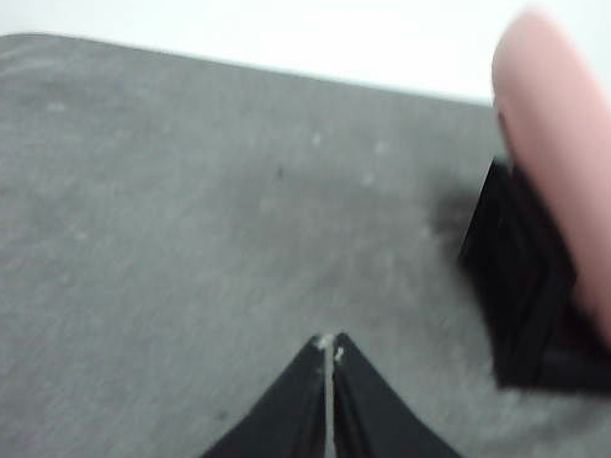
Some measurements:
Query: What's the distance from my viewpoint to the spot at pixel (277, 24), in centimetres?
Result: about 67 cm
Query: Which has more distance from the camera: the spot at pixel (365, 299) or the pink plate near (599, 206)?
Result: the spot at pixel (365, 299)
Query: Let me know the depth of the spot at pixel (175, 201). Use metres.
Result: about 0.41 m
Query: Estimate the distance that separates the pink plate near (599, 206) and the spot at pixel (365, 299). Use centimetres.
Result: about 16 cm
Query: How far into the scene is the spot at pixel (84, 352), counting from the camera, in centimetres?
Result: about 28 cm
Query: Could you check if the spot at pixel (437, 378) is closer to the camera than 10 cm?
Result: no
